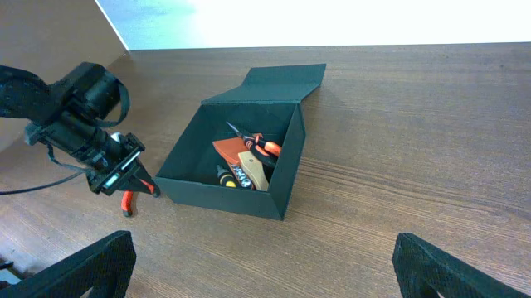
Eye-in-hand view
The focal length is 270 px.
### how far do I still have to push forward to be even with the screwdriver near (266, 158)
Looks like 0.343 m.

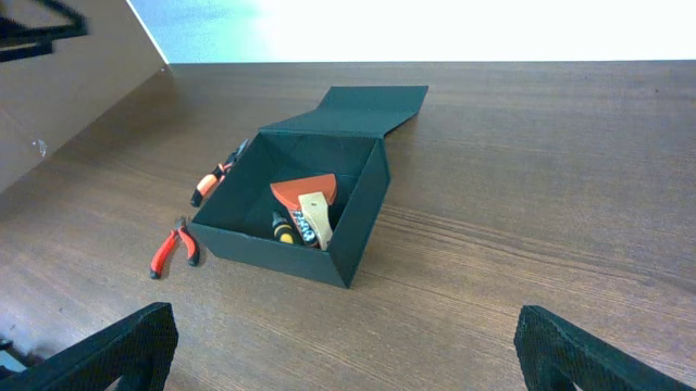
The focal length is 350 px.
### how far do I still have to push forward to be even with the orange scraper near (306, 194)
Looks like 0.372 m.

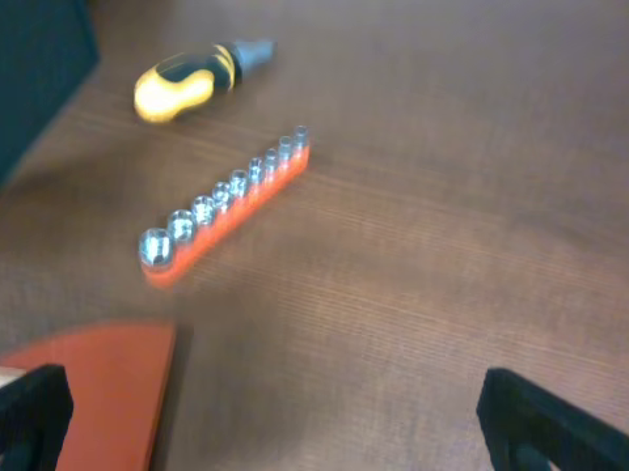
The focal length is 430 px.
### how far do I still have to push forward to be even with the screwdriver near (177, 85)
Looks like 0.195 m.

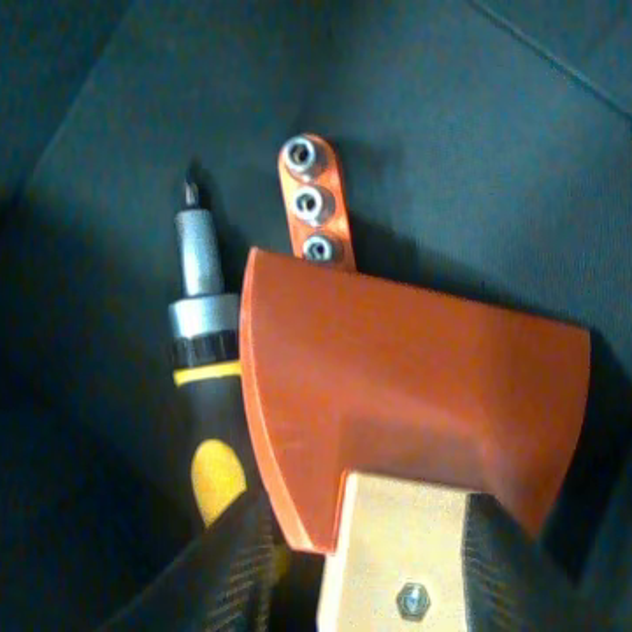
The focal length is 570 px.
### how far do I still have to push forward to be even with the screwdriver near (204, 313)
Looks like 0.070 m.

